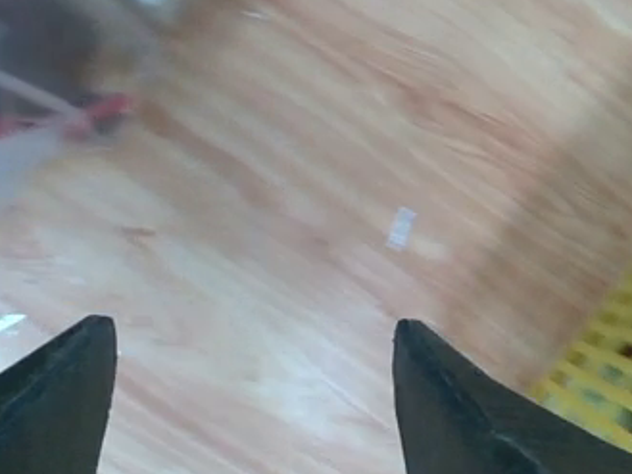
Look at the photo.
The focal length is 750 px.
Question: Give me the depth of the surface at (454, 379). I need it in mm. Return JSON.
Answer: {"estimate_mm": 110}

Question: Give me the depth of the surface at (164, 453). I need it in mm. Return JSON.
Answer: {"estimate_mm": 445}

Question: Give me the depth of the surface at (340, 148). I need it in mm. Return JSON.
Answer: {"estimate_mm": 454}

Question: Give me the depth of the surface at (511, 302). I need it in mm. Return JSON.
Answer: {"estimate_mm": 462}

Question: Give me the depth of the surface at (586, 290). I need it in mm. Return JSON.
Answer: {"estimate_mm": 465}

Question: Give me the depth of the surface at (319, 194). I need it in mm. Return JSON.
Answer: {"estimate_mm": 453}

